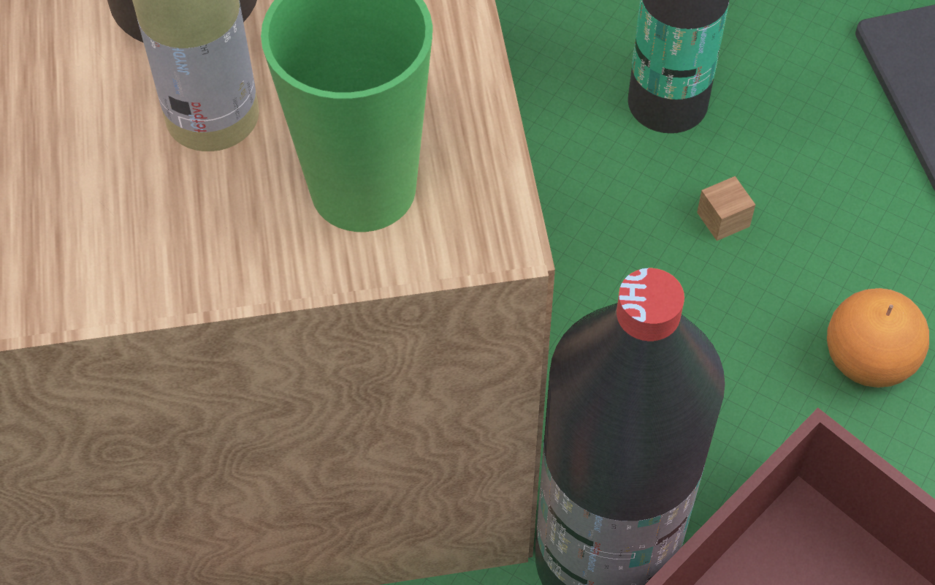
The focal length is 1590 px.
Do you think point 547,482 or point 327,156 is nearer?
point 327,156

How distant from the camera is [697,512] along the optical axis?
39.86 inches

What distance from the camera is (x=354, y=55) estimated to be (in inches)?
27.50

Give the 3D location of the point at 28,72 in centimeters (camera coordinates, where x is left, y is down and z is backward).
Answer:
(21.3, -10.7, -77.4)

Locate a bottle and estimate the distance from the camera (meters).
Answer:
(625,436), 0.771 meters

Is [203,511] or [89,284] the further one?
[203,511]

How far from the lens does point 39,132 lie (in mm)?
755

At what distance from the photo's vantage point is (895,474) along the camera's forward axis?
3.083 feet

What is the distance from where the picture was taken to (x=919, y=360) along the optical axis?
1.024m

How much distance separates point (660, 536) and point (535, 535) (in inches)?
5.85

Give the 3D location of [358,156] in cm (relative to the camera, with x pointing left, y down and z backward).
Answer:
(4.6, -5.7, -66.5)

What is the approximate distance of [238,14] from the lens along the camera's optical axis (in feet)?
2.283

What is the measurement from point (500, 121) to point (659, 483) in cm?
20.2

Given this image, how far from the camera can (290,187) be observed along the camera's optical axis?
2.419 feet

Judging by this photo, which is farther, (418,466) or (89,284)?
(418,466)

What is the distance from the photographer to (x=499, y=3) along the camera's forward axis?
1.238 metres

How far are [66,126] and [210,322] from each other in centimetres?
13.3

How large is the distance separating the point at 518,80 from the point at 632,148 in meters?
0.104
